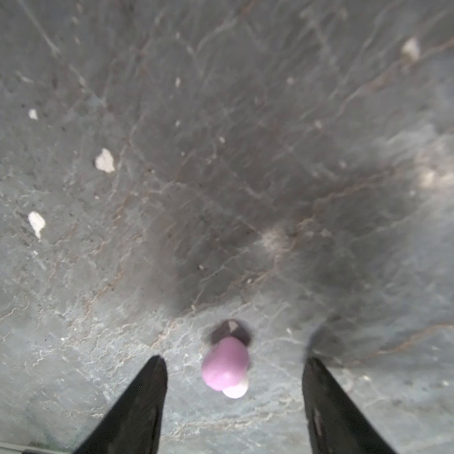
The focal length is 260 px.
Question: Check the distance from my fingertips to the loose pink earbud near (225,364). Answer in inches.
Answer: 0.2 in

